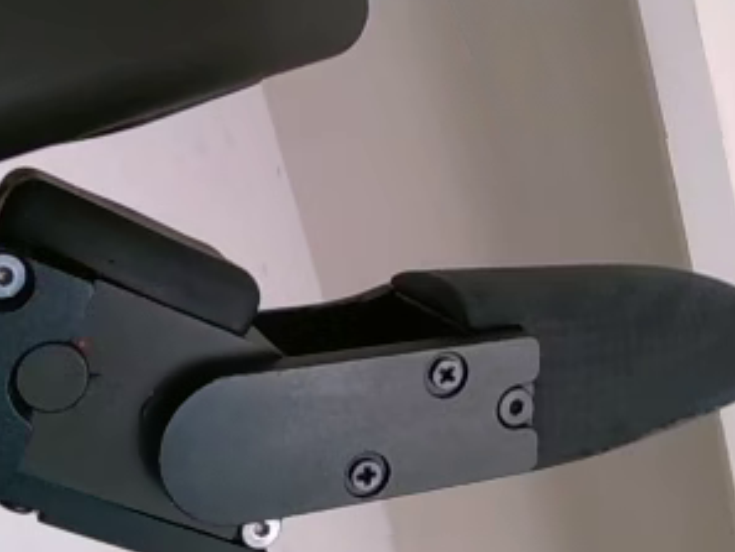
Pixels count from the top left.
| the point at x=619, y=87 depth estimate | 49.7 cm. |
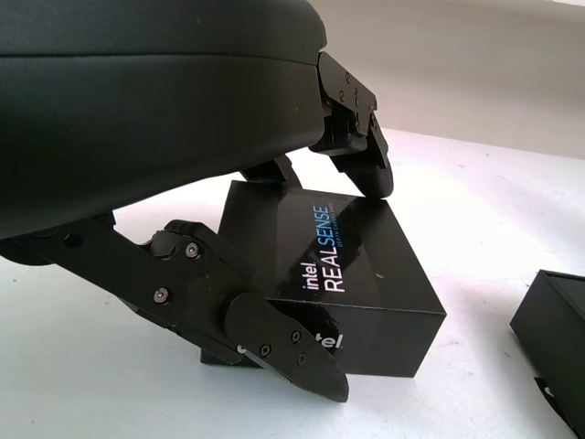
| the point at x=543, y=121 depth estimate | 46.6 cm. |
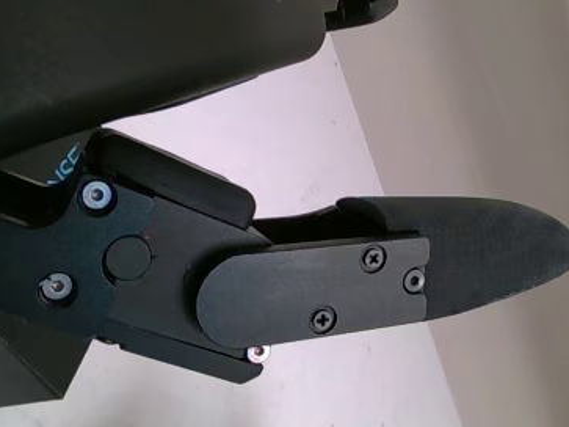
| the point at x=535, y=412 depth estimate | 59.9 cm. |
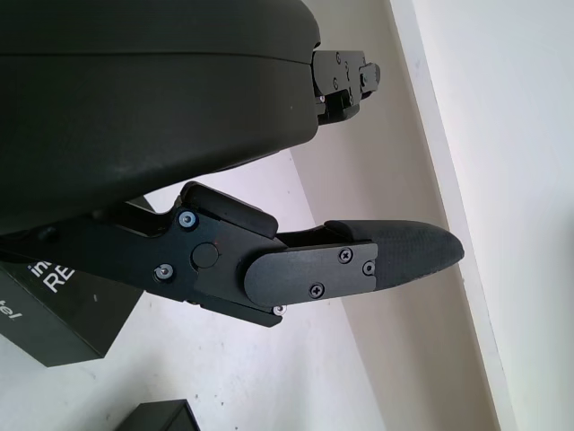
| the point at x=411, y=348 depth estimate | 57.8 cm. |
